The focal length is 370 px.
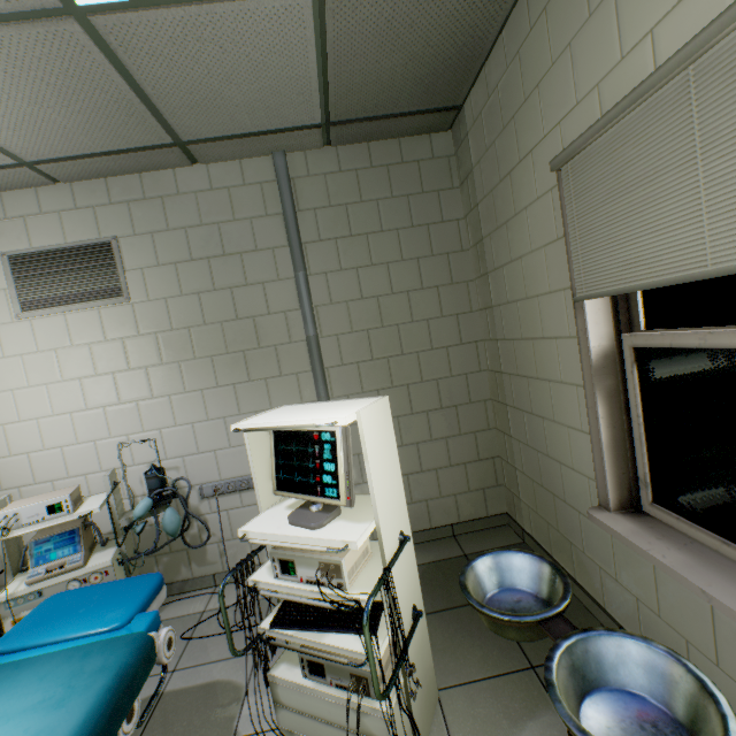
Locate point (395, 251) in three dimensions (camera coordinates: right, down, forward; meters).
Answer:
(0.22, -0.94, 2.96)

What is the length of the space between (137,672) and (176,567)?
2071mm

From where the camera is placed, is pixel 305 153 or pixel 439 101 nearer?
pixel 439 101

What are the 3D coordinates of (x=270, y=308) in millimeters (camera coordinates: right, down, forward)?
(-769, -469, 2914)

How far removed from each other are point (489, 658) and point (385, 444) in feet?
4.64

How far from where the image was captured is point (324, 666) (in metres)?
1.44

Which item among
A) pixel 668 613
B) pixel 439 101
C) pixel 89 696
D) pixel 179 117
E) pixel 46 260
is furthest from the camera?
pixel 46 260

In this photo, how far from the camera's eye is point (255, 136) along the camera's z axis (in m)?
2.57

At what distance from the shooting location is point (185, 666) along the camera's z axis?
2.24m

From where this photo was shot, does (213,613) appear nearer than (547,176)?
No

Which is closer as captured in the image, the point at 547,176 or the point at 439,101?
the point at 547,176

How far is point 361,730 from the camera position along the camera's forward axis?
138 centimetres

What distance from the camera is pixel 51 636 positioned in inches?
53.9

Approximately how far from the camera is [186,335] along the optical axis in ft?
9.44

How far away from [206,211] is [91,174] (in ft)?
2.66

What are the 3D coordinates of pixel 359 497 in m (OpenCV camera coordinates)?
(-0.04, 0.57, 1.63)

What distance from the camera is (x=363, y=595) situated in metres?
1.31

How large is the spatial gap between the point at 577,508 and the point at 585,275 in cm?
132

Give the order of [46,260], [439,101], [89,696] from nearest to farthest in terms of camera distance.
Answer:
[89,696] < [439,101] < [46,260]

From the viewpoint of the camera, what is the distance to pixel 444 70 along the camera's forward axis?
2.23 metres

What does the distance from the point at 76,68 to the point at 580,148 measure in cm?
235

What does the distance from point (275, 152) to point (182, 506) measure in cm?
287

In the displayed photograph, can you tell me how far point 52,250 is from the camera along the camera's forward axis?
9.02 feet
